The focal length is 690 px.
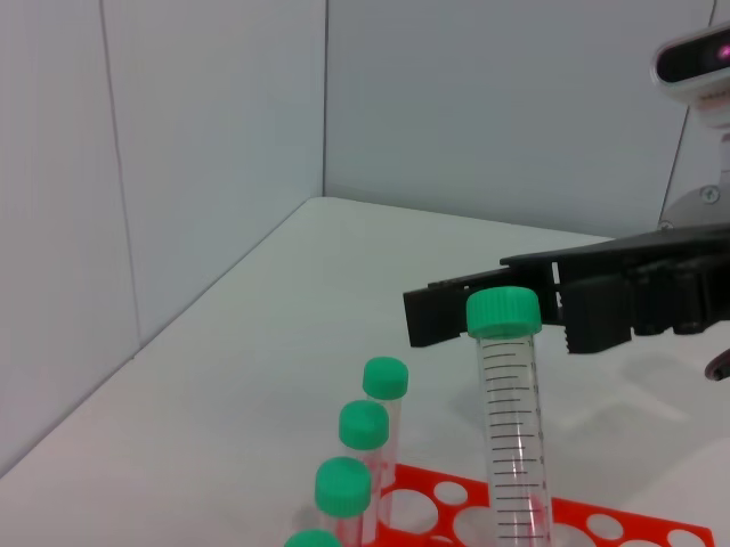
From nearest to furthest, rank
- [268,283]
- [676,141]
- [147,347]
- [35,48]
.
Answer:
1. [35,48]
2. [147,347]
3. [268,283]
4. [676,141]

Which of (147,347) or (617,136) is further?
(617,136)

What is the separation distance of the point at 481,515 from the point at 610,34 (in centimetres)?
50.4

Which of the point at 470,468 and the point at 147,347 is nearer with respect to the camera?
the point at 470,468

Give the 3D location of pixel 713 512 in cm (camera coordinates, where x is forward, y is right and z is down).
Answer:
(40.0, 20.3, 13.5)

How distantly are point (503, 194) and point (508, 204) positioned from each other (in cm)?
1.3

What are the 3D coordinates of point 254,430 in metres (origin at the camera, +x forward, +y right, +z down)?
(0.441, -0.065, 0.097)

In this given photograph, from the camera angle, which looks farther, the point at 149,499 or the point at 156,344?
the point at 156,344

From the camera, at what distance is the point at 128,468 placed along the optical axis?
40.5 cm

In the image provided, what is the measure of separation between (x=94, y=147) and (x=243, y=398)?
0.608ft

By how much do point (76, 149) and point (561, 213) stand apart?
521mm

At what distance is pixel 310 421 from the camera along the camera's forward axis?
45.2cm

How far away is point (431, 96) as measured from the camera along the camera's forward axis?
0.74m

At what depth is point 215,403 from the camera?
461 mm

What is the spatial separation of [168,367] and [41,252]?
13.5 centimetres

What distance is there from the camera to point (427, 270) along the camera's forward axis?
0.65m

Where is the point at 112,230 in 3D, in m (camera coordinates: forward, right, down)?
(0.450, -0.158, -0.030)

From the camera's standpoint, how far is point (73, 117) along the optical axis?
39.6 cm

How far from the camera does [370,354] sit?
0.52 metres

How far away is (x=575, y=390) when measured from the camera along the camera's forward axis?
19.63 inches

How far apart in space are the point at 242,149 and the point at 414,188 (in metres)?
0.25

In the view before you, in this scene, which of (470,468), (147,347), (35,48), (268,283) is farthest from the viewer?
(268,283)

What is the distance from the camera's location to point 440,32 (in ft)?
2.33
